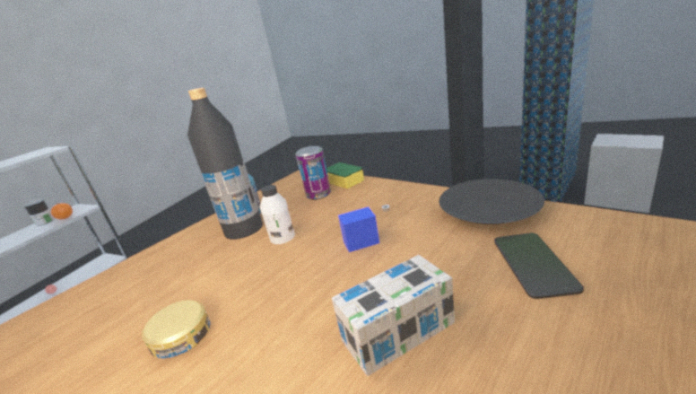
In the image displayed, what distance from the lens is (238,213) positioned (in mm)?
753

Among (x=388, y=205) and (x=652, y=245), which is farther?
(x=388, y=205)

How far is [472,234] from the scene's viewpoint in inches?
25.08

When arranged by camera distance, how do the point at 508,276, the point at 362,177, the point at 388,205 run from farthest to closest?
the point at 362,177
the point at 388,205
the point at 508,276

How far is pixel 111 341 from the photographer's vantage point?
0.547 meters

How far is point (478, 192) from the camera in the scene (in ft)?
2.501

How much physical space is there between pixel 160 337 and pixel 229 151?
361 millimetres

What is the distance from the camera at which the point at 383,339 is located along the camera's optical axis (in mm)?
406

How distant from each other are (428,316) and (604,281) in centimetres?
26.1

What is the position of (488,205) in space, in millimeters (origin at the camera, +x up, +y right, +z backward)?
(-16, 285, -715)

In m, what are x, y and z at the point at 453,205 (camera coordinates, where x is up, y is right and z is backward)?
(-0.018, 0.217, -0.725)

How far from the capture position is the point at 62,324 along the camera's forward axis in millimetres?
608

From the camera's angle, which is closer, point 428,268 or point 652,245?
point 428,268

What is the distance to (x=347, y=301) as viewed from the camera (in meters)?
0.425

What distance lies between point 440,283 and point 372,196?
449 millimetres

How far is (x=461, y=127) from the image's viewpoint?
1.965 m

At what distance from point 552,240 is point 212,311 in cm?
56.3
